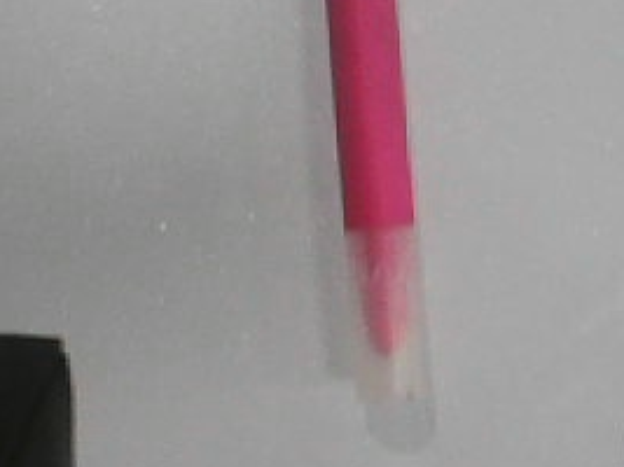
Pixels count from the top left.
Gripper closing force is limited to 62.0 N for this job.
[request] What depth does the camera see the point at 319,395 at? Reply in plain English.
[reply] The camera's distance to the point at 319,395 comes out to 0.252 metres.
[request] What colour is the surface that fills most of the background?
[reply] The surface is grey.
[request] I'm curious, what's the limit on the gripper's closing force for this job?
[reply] 62.0 N
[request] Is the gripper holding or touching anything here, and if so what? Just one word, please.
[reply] Nothing
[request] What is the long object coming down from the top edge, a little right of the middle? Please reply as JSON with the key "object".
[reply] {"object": "capped marker"}
